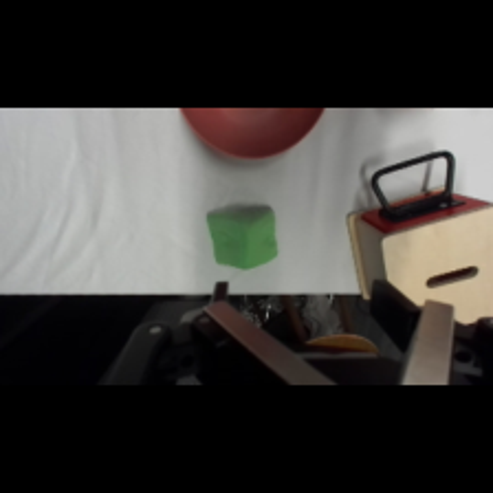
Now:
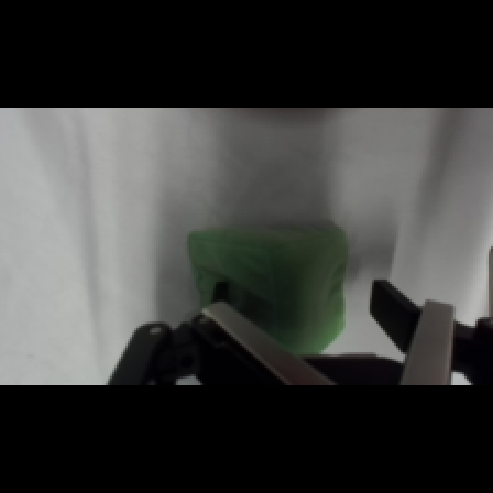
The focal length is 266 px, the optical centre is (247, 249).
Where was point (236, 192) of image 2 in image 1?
[222, 192]
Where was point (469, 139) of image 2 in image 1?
[322, 164]
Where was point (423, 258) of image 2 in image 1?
[310, 217]
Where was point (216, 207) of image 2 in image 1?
[215, 199]
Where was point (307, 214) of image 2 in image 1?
[254, 200]
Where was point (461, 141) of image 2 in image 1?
[319, 165]
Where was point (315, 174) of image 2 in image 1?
[256, 183]
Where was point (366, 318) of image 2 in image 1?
[286, 246]
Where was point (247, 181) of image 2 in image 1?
[227, 187]
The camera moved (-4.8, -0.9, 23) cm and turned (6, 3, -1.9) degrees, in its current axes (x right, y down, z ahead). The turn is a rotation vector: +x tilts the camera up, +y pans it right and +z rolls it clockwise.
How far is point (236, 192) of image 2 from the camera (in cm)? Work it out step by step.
In image 1: (222, 192)
Lens distortion: small
With the camera's turn undone = (222, 192) rotated by (-6, -3, 1.9) degrees = (210, 219)
Shift in y = 219 - 192 = 27 px
Pixels from centre = 219 - 249 = -30 px
Depth = (focal length * move down - pixels from centre * move ahead) / shift = (266 * (-0.9) - (-30) * 23) / 27 = (-239.4 - (-690)) / 27 = 450.6 / 27 = 16.7 cm
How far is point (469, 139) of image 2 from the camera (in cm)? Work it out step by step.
In image 1: (322, 164)
Lens distortion: small
With the camera's turn undone = (322, 164) rotated by (-6, -3, 1.9) degrees = (308, 197)
Shift in x = 308 - 469 = -161 px
Pixels from centre = 308 - 247 = 61 px
Depth = (focal length * move right - pixels from centre * move ahead) / shift = (266 * (-4.8) - 61 * 23) / (-161) = (-1276.8 - 1403) / (-161) = -2679.8 / (-161) = 16.6 cm
